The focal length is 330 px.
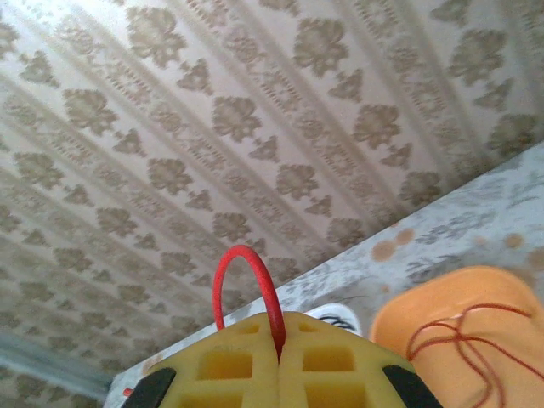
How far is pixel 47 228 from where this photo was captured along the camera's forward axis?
1.850 ft

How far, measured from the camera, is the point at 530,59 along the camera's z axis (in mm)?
405

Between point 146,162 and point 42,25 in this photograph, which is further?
point 146,162

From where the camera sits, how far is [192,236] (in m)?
0.58

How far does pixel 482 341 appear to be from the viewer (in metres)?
0.35

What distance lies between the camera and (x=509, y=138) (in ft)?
1.54

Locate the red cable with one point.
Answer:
(270, 299)

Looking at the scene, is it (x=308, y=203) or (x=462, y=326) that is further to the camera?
(x=308, y=203)

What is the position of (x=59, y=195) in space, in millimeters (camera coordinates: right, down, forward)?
(-343, -12, 525)

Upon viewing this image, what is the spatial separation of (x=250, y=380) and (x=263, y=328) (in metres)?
0.02

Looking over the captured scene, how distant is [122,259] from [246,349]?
61.1 cm

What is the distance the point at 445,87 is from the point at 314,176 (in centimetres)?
21.0

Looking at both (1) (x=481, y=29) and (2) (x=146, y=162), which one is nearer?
(1) (x=481, y=29)

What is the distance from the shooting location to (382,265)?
50.4 centimetres

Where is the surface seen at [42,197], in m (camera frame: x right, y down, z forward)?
(-0.371, -0.010, 0.525)

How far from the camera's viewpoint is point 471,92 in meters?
0.43

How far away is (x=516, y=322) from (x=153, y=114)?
491mm

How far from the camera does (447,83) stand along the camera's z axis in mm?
422
